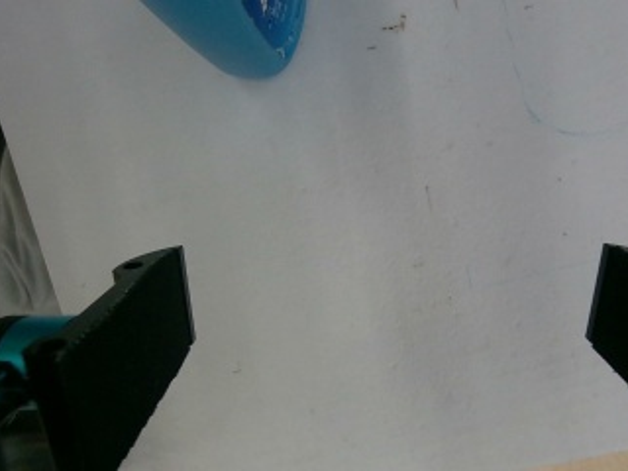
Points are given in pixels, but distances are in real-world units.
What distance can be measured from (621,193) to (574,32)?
93 mm

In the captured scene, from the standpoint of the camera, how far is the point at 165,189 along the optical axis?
0.258 m

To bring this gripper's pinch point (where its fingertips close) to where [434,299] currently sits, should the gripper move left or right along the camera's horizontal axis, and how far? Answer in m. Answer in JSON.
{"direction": "right", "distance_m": 0.055}

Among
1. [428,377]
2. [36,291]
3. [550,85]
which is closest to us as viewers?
[550,85]

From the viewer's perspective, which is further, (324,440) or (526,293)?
(324,440)

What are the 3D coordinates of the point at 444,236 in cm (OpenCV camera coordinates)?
(7.6, 0.1, 24.4)

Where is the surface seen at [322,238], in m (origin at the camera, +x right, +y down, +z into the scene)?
(0.006, 0.002, 0.251)

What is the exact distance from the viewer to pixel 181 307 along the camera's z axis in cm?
9.9

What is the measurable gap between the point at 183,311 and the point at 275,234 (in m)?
0.154

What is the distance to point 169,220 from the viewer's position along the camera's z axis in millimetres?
260

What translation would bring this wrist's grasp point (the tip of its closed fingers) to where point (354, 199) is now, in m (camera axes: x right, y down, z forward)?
(0.007, -0.027, 0.135)

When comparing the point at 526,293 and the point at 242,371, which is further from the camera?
the point at 242,371

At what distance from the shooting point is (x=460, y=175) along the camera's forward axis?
0.238 m

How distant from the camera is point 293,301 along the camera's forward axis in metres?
0.258

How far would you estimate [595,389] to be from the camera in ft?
0.805

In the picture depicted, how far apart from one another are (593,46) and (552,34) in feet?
0.077

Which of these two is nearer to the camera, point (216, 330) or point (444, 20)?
point (444, 20)

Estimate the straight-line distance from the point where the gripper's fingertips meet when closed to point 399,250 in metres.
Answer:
0.140

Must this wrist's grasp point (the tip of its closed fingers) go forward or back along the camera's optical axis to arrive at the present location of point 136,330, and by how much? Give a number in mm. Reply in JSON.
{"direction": "back", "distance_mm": 31}

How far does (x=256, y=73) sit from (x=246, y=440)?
22.1 centimetres

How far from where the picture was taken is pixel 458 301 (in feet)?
0.812

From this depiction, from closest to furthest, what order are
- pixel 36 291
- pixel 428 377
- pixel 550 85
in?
pixel 550 85, pixel 428 377, pixel 36 291

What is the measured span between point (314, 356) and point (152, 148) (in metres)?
0.157

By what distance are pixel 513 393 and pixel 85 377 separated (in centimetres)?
25.3

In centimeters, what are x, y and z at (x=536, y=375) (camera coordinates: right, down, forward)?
(13.5, 8.5, 24.8)

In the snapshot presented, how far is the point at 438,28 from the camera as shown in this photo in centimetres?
23.0

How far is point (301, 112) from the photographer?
244 mm
